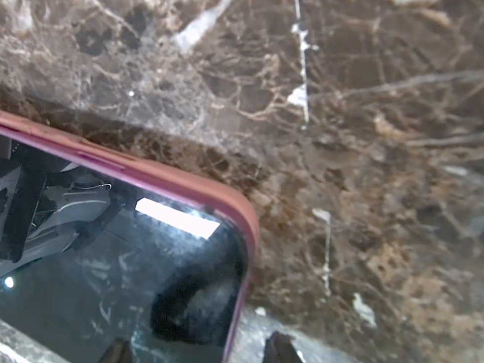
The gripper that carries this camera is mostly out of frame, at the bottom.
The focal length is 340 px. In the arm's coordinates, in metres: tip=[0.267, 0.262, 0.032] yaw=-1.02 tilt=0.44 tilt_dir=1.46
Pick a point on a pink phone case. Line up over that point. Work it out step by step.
Pink phone case: at (188, 188)
Where the gripper would land: (204, 338)
Offset right in the image ≈ -0.006 m
Offset up in the image ≈ 0.042 m
Image right, in the arm's axes = (cos(yaw), sin(yaw)) = (cos(-1.02), sin(-1.02)) = (0.523, -0.852)
Image up, in the arm's axes = (-sin(yaw), cos(yaw)) = (0.852, 0.523)
Move = offset right * image right + offset up * image up = -0.006 * (0.523, -0.852) + 0.042 * (0.852, 0.523) = (0.033, 0.027) m
Goal = tip + move = (0.267, 0.262) + (0.033, 0.027) = (0.300, 0.289) m
Distance to move = sqrt(0.033^2 + 0.027^2) = 0.043 m
Lined up before the move (within 0.02 m)? 0.043 >= 0.02, so no
